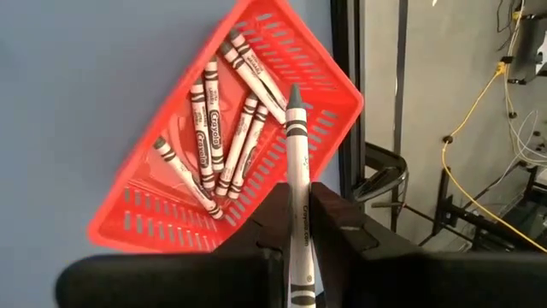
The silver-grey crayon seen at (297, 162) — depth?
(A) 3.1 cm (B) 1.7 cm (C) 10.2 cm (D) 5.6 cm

C

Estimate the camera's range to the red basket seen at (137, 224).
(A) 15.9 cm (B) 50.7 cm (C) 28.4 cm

A

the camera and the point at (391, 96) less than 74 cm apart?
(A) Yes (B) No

B

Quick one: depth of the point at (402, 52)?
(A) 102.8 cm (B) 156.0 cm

B

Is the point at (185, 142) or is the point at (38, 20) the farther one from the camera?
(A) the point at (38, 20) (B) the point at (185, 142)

B

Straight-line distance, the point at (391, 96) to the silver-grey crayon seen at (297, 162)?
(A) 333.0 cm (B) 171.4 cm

B

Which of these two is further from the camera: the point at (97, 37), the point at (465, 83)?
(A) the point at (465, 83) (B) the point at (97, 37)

A

